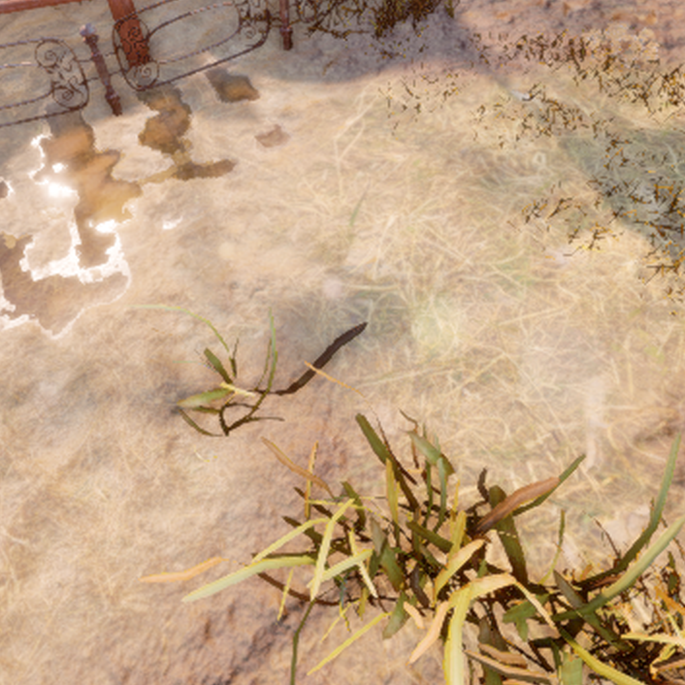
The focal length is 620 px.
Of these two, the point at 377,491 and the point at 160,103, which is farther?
the point at 160,103

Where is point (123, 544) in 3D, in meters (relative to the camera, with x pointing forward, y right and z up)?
(3.65, -1.29, -1.15)

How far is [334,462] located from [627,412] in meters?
1.78

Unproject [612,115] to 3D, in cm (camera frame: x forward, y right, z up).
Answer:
(546, 230, 199)

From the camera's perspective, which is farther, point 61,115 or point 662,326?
point 61,115

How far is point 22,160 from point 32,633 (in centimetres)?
426

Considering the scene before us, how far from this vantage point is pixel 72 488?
386 centimetres

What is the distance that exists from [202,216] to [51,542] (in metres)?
2.68

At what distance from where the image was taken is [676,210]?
15.3 feet

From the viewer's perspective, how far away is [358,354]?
4.25 m

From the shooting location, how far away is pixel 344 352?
426 cm

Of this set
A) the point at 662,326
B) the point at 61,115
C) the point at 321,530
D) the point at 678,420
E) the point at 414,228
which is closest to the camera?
the point at 321,530

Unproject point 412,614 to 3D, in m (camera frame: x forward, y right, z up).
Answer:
(2.93, 0.28, -1.16)

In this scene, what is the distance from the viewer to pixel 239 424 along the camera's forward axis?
3879 millimetres

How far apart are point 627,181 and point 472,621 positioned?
11.4 feet

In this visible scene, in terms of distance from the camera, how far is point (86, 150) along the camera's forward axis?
5672 mm

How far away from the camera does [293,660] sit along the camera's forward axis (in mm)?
2901

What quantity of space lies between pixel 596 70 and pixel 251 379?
423cm

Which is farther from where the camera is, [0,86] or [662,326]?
[0,86]

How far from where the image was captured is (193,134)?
575 cm

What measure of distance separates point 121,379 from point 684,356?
367cm

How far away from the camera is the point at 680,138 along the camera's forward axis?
5.28 meters

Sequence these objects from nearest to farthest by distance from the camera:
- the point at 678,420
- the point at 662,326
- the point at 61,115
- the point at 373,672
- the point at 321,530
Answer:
the point at 373,672
the point at 321,530
the point at 678,420
the point at 662,326
the point at 61,115
